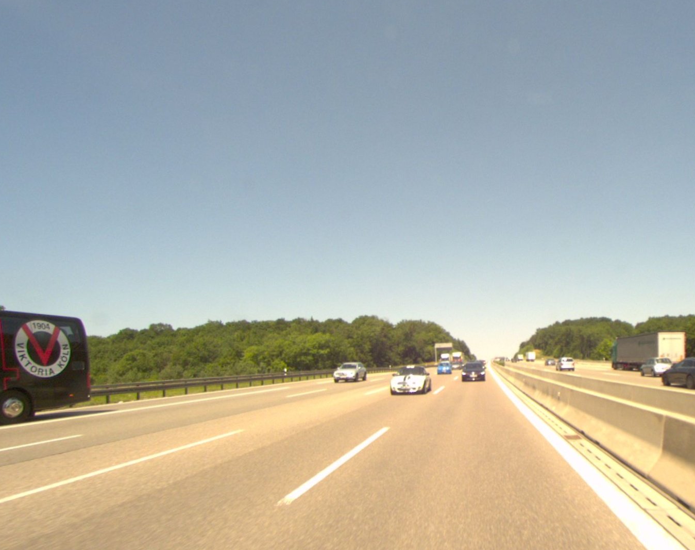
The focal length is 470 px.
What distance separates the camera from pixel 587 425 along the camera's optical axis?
811 cm

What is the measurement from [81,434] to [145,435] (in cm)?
231

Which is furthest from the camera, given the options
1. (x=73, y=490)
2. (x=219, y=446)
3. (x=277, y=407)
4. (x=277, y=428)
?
(x=277, y=407)

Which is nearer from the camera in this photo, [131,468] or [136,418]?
[131,468]

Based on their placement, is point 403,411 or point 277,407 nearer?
point 403,411

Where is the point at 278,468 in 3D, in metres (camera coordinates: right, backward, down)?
(-1.07, -7.83, 3.18)

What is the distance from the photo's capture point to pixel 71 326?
19.3 metres

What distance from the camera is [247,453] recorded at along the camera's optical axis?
942 cm

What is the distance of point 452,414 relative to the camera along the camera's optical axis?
1387 centimetres

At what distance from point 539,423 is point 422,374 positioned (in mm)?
11528

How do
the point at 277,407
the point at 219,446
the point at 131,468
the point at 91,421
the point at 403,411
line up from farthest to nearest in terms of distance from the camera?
the point at 277,407 > the point at 91,421 > the point at 403,411 > the point at 219,446 > the point at 131,468

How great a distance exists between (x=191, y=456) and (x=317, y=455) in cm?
244

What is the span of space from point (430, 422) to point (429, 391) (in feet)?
40.7

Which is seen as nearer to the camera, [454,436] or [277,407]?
[454,436]

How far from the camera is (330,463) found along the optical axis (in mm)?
7923

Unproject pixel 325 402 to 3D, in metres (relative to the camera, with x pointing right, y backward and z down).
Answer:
(-0.78, -20.46, 5.48)

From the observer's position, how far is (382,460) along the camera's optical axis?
7804mm

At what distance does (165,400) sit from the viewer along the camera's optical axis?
1053 inches

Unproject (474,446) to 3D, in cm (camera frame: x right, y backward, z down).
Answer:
(244, -841, 326)

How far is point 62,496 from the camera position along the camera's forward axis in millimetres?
7149

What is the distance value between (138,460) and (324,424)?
488 centimetres

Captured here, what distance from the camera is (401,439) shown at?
9769 mm

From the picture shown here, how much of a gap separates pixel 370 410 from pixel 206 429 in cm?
532
